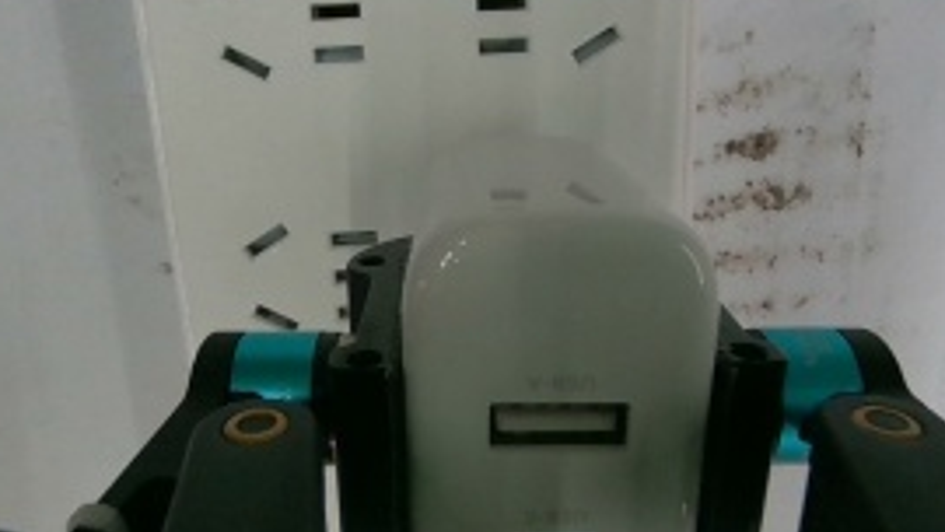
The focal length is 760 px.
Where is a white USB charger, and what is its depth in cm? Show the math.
Position in the image: (554, 442)
Edge pixels: (411, 402), (705, 402)
Apparent size = 705 − 411 = 294 px
Actual size ≈ 2.9 cm
Depth = focal length × actual size / apparent size = 760 × 2.9 / 294 = 7.5 cm
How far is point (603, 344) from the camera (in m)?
0.073
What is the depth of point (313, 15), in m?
0.113
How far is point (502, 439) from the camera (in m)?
0.076
